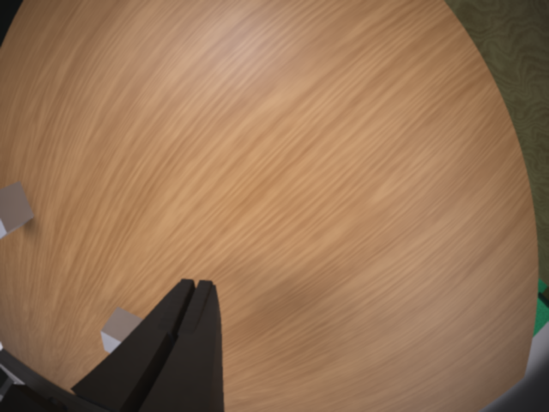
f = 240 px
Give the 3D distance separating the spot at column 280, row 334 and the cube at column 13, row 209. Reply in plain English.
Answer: The Euclidean distance from the spot at column 280, row 334 to the cube at column 13, row 209 measures 0.207 m.
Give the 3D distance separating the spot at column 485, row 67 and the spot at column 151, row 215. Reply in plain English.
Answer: The Euclidean distance from the spot at column 485, row 67 to the spot at column 151, row 215 measures 0.195 m.
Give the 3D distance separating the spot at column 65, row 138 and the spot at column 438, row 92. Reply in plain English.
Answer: The Euclidean distance from the spot at column 65, row 138 to the spot at column 438, row 92 measures 0.196 m.
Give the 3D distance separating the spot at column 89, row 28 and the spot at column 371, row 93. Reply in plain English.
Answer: The Euclidean distance from the spot at column 89, row 28 to the spot at column 371, row 93 measures 0.146 m.
